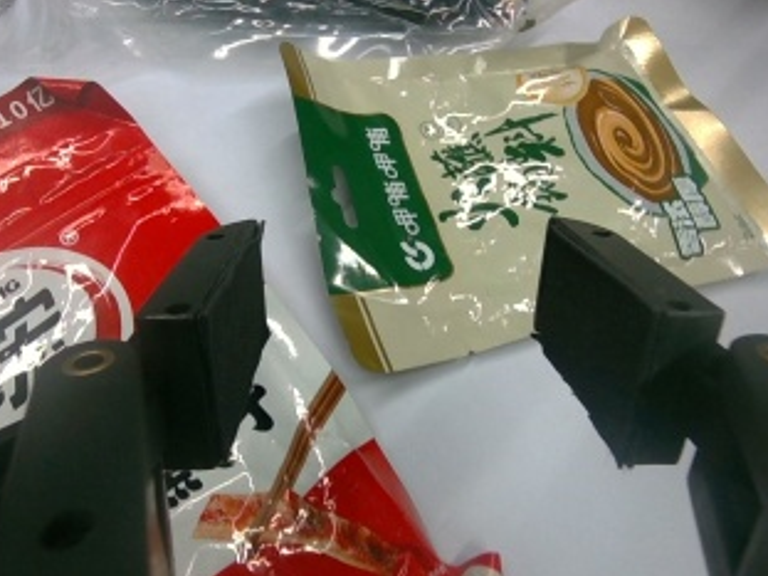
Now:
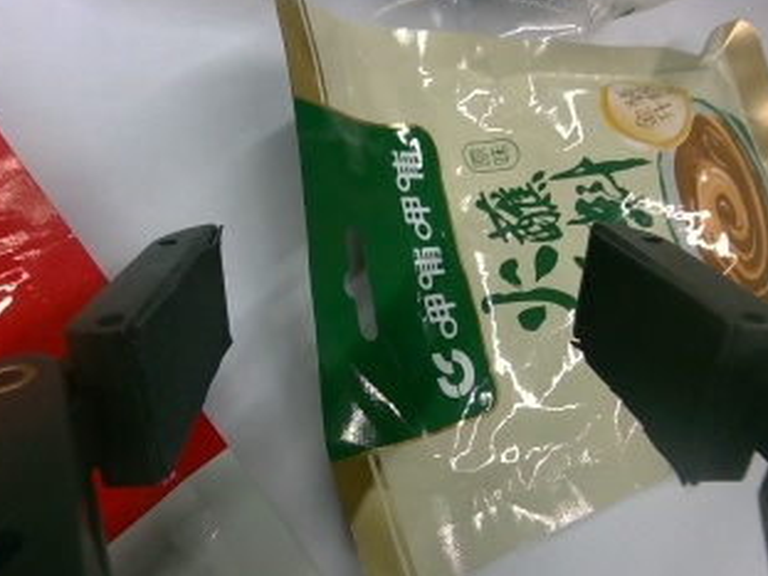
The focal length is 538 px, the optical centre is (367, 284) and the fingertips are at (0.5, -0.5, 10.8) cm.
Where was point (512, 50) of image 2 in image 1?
[451, 63]
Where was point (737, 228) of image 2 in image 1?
[633, 148]
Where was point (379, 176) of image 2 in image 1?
[356, 142]
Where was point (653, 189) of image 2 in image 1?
[561, 131]
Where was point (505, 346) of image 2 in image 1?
[457, 241]
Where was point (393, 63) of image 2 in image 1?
[365, 80]
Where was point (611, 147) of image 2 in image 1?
[527, 109]
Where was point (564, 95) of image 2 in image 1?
[490, 83]
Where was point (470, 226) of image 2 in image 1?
[427, 171]
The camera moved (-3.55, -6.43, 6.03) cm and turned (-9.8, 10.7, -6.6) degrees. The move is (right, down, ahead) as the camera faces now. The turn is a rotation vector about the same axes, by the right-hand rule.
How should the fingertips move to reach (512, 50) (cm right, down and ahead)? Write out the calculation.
Match in image 1: (451, 63)
Lens distortion: small
Corrected for the turn = (451, 63) rotated by (9.8, -10.7, 6.6) degrees = (385, -42)
Parallax in x = 385 - 512 = -127 px
Pixels from centre = 385 - 367 = 18 px
Depth = (focal length * move right - pixels from centre * move ahead) / parallax = (538 * (-3.55) - 18 * 6.03) / (-127) = (-1909.9 - 108.54) / (-127) = -2018.44 / (-127) = 15.9 cm
Right of the camera = (x - centre x) * depth / focal length = (512 - 367) * 15.9 / 538 = 4.3 cm
Down from the camera = (y - centre y) * depth / focal length = (50 - 284) * 15.9 / 538 = -6.9 cm
From the fingertips = (right, down, depth) - fingertips = (4.3, -6.9, 15.9) - (0.5, -0.5, 10.8) = (3.8, -6.4, 5.1) cm
Would the fingertips close on that exact spot? no
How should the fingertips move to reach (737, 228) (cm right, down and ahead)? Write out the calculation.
Match in image 1: (633, 148)
Lens distortion: small
Corrected for the turn = (633, 148) rotated by (9.8, -10.7, 6.6) degrees = (546, 85)
Parallax in x = 546 - 737 = -191 px
Pixels from centre = 546 - 367 = 179 px
Depth = (focal length * move right - pixels from centre * move ahead) / parallax = (538 * (-3.55) - 179 * 6.03) / (-191) = (-1909.9 - 1079.37) / (-191) = -2989.27 / (-191) = 15.7 cm
Right of the camera = (x - centre x) * depth / focal length = (737 - 367) * 15.7 / 538 = 10.8 cm
Down from the camera = (y - centre y) * depth / focal length = (228 - 284) * 15.7 / 538 = -1.6 cm
From the fingertips = (right, down, depth) - fingertips = (10.8, -1.6, 15.7) - (0.5, -0.5, 10.8) = (10.3, -1.1, 4.9) cm
Would the fingertips close on that exact spot? no
